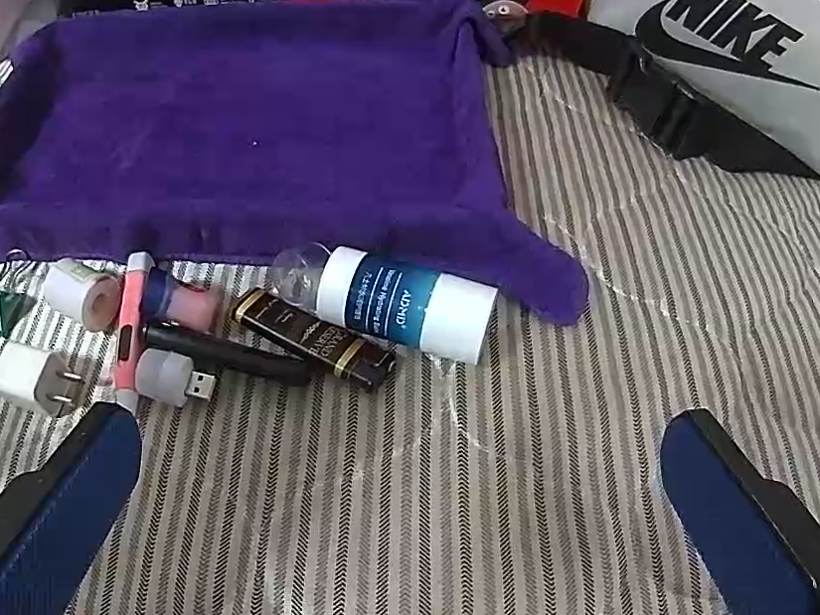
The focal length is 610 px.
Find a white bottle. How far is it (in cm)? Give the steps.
Position in the image: (365, 292)
Edges: (368, 334), (390, 259)
Size in the image = √((390 − 368)² + (334 − 259)²) = 78 px
Actual size ≈ 3.4 cm
Depth = focal length × actual size ÷ size in the image = 610 × 3.4 ÷ 78 = 26.6 cm
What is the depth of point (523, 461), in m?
0.242
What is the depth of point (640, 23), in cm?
40.3
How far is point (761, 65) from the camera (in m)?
0.345
